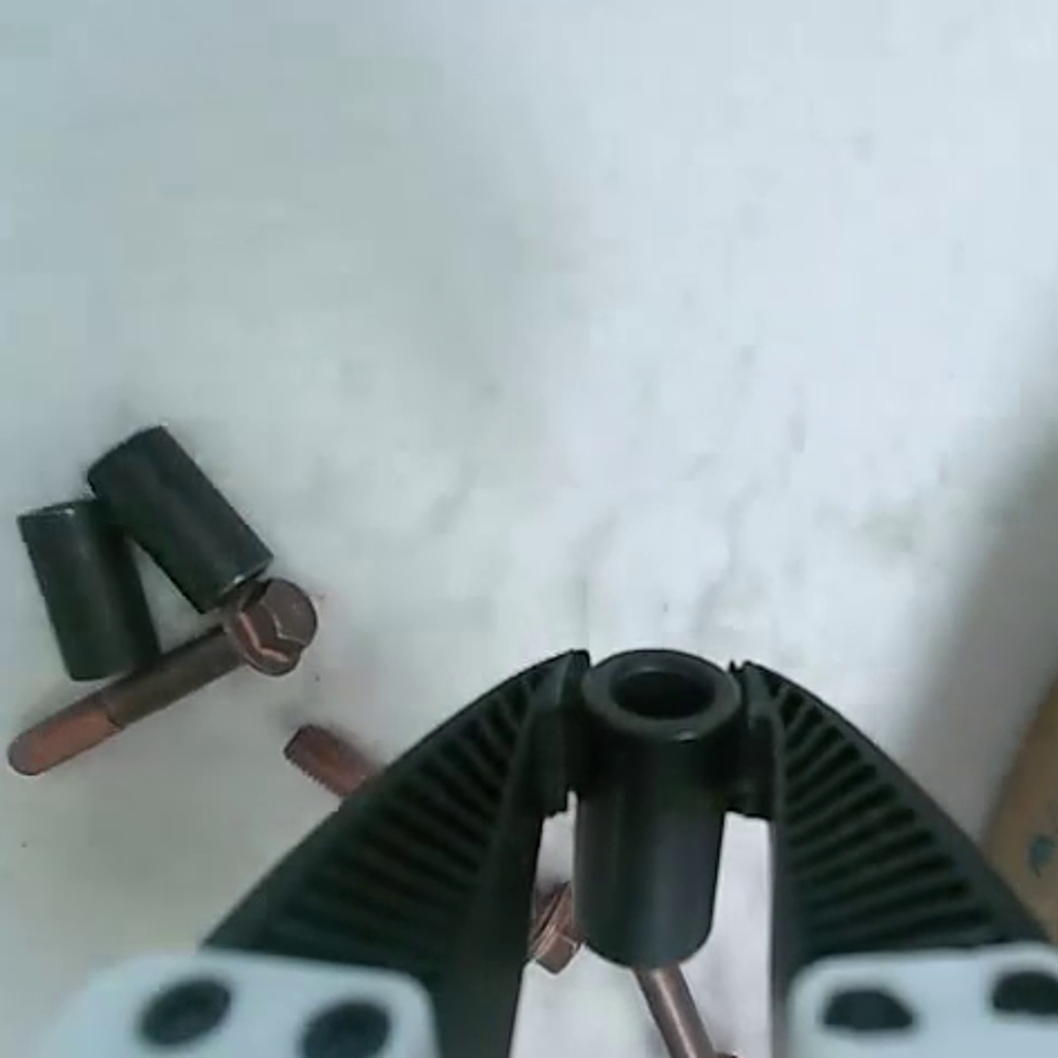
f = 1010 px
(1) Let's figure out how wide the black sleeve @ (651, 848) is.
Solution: Roughly 1.8 cm.
